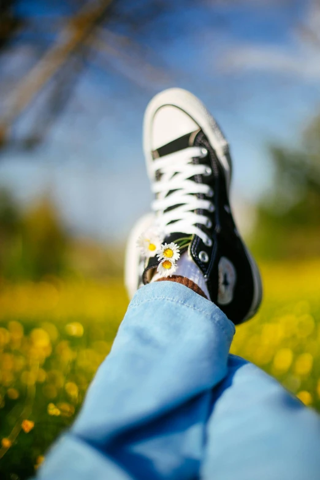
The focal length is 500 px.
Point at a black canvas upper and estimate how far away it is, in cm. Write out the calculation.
Position in the image: (216, 232)
Edges: (189, 135), (238, 322)
Span in pixels = sqrt((238 - 189)**2 + (322 - 135)**2) = 193 px
Actual span ~ 17.9 cm
Distance from the camera = focal length * actual span / span in pixels = 500 * 17.9 / 193 = 46.4 cm
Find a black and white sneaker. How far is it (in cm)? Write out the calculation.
Position in the image: (198, 200)
Edges: (162, 92), (237, 322)
Span in pixels = sqrt((237 - 162)**2 + (322 - 92)**2) = 242 px
Actual span ~ 23.7 cm
Distance from the camera = focal length * actual span / span in pixels = 500 * 23.7 / 242 = 49.0 cm
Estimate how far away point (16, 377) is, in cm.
48.1
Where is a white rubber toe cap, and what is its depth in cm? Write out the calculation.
Position in the image: (170, 125)
Edges: (151, 137), (188, 115)
Span in pixels = sqrt((188 - 151)**2 + (137 - 115)**2) = 43 px
Actual span ~ 4.5 cm
Distance from the camera = focal length * actual span / span in pixels = 500 * 4.5 / 43 = 52.3 cm
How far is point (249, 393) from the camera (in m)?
0.290
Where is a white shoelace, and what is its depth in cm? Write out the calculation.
Position in the image: (181, 193)
Edges: (178, 151), (185, 233)
Span in pixels = sqrt((185 - 178)**2 + (233 - 151)**2) = 82 px
Actual span ~ 8.1 cm
Distance from the camera = focal length * actual span / span in pixels = 500 * 8.1 / 82 = 49.4 cm
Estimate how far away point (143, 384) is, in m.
0.291
